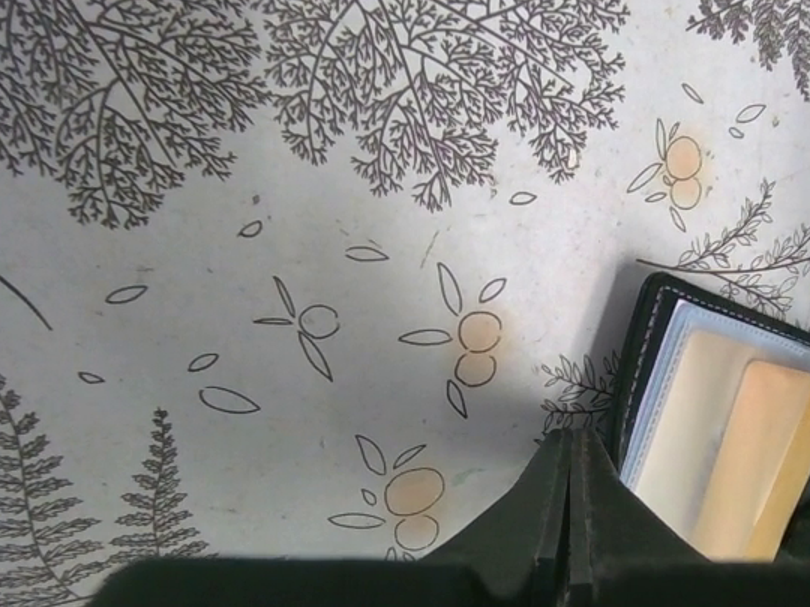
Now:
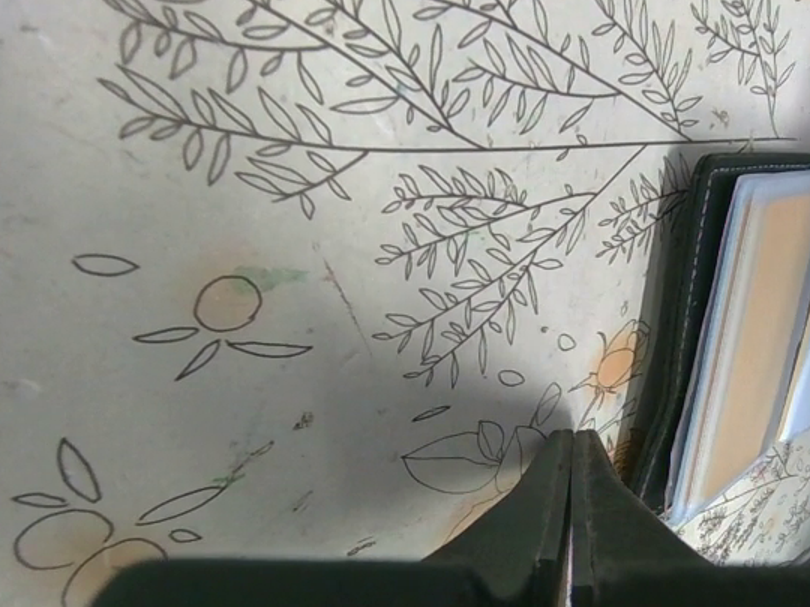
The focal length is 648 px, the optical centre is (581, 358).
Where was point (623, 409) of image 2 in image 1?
hidden
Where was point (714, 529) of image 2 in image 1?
out of view
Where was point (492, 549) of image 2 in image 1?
on the gripper
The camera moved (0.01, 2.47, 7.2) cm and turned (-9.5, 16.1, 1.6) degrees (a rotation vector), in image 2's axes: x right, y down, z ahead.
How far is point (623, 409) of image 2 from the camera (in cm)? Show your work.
Same point in image 1: hidden, so can't triangulate
Depth by eye ≈ 16.6 cm
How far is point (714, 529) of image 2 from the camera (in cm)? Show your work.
Same point in image 1: out of view, so can't triangulate
Depth by eye ≈ 24.4 cm
